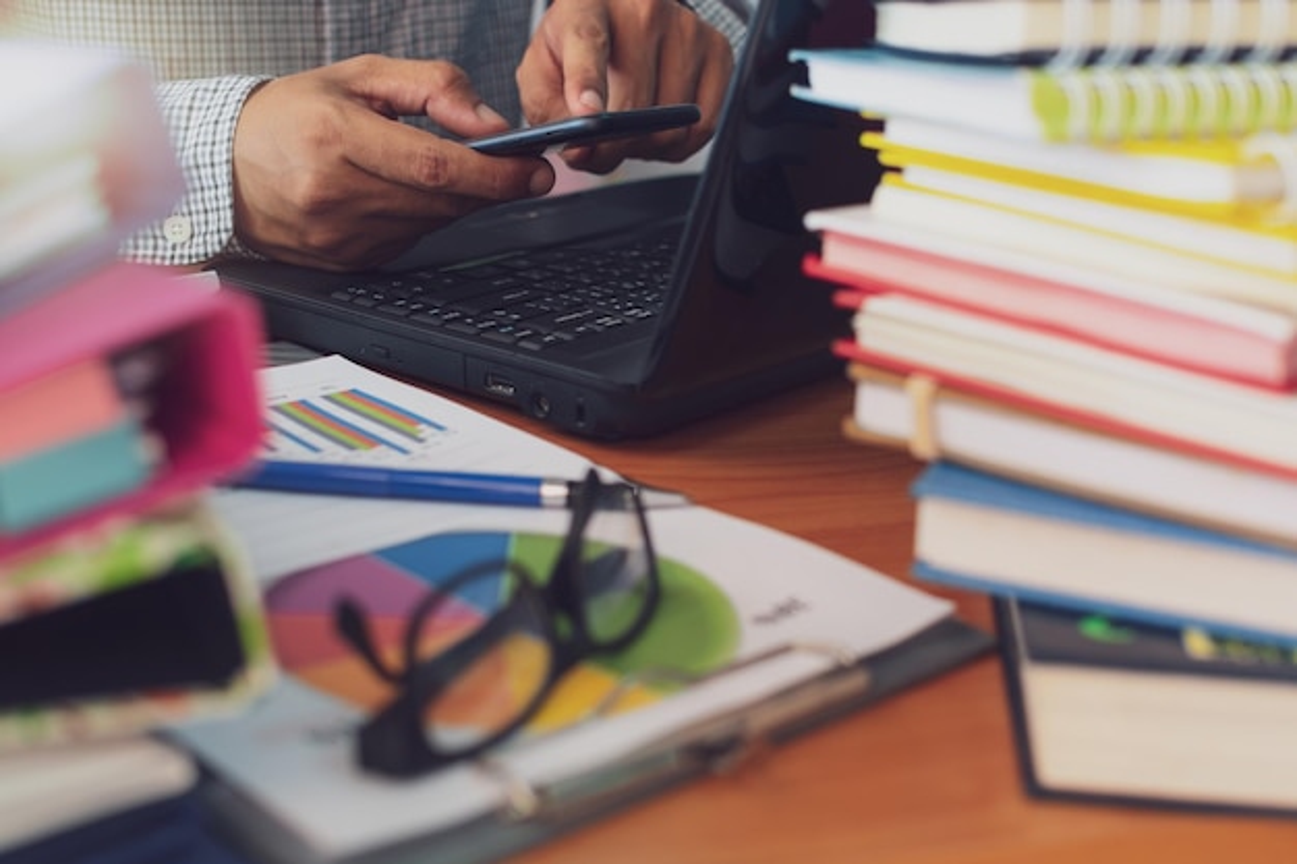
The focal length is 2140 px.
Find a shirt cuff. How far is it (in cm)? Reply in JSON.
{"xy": [202, 173], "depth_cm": 107.4}
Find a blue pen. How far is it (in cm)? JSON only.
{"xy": [425, 485], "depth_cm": 75.5}
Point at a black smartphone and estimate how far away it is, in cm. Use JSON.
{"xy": [587, 129], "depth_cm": 90.5}
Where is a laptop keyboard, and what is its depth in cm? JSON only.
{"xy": [531, 293], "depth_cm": 92.2}
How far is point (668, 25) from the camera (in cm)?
123.1
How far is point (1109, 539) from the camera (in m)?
0.67
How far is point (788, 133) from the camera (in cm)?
80.3
